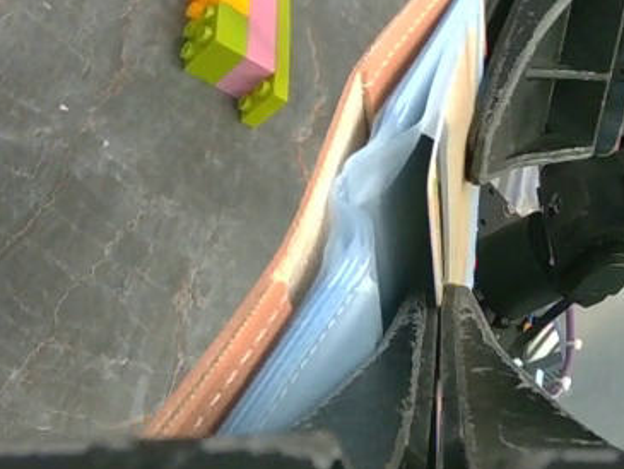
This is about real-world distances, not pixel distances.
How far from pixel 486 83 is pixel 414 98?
0.05 metres

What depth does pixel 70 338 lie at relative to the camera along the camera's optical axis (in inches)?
12.59

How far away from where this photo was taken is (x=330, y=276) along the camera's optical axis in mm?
101

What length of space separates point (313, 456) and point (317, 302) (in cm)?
6.4

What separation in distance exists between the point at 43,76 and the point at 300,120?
158mm

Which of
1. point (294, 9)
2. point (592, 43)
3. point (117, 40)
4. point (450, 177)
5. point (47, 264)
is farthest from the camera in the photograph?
point (294, 9)

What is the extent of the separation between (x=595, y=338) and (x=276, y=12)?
0.38 meters

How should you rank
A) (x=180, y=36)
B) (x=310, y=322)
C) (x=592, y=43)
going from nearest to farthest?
(x=310, y=322), (x=592, y=43), (x=180, y=36)

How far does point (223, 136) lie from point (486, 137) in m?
0.28

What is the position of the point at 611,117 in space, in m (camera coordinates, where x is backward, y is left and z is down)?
(-0.213, -0.091, -0.036)

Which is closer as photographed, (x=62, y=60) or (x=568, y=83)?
(x=568, y=83)

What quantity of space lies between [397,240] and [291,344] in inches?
1.03

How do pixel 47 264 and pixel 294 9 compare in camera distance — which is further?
pixel 294 9

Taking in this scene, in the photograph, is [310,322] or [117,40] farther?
[117,40]

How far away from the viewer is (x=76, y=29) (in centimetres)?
38.7

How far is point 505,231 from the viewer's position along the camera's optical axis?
1.595 ft

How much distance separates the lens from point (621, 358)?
0.63 m

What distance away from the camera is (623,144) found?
1.051ft

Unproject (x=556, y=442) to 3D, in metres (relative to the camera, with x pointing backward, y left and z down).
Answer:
(-0.071, -0.024, 0.021)

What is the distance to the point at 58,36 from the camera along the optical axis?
37.8 cm

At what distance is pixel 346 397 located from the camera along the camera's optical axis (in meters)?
0.09

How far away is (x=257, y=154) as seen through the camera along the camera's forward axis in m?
0.43

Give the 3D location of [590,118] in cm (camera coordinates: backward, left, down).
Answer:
(-21.3, -8.4, -3.5)
